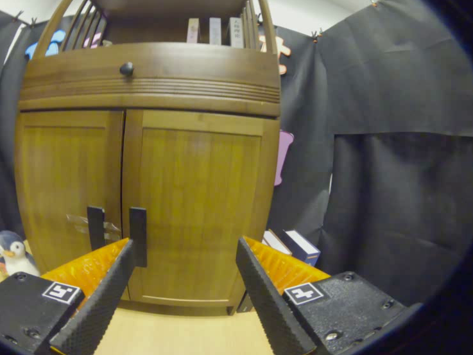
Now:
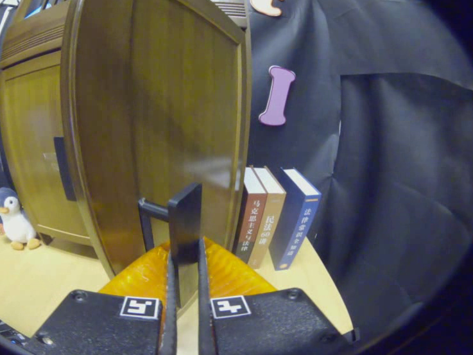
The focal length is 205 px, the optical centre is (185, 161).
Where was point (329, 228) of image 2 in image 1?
hidden
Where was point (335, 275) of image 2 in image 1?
hidden
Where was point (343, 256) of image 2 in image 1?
hidden
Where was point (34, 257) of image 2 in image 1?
hidden
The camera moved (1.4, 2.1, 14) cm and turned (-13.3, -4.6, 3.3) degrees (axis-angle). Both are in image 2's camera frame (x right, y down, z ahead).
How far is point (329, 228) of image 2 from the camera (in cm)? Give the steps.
Match in image 1: hidden, so can't triangulate
Estimated depth: about 42.1 cm
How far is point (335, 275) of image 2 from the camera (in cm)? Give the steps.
Match in image 1: hidden, so can't triangulate
Estimated depth: about 35.4 cm
